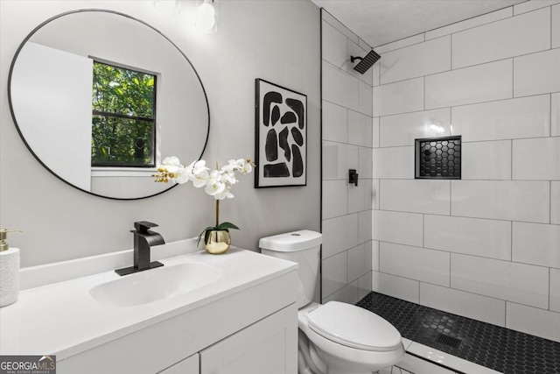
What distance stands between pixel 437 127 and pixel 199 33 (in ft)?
6.51

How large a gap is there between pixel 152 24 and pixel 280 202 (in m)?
1.11

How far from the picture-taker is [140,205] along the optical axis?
3.88 ft

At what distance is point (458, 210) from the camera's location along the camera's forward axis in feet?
7.68

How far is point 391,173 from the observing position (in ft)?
8.80

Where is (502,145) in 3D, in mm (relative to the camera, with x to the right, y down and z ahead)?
(1619, -299, 2145)

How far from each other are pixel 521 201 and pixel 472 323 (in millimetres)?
968

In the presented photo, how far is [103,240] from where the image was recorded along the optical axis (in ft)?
3.54

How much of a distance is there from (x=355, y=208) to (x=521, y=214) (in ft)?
3.78

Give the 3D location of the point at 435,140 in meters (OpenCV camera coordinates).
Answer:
(1.28, -0.38, 2.42)

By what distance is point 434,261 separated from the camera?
8.05 feet

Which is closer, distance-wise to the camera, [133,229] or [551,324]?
[133,229]

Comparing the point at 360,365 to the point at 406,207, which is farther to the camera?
the point at 406,207

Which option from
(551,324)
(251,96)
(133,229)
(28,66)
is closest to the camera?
(28,66)

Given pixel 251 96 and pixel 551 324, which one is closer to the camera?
pixel 251 96

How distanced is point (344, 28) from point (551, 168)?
179cm

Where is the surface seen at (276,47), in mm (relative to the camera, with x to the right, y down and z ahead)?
(-19, -842, 1785)

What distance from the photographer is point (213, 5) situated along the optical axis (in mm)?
1324

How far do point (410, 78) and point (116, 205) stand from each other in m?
2.49

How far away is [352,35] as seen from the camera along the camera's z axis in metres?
2.48

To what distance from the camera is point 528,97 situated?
6.72 feet

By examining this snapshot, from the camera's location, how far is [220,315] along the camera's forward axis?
0.89 meters

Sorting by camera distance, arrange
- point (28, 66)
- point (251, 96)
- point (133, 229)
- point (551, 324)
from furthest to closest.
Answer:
point (551, 324), point (251, 96), point (133, 229), point (28, 66)
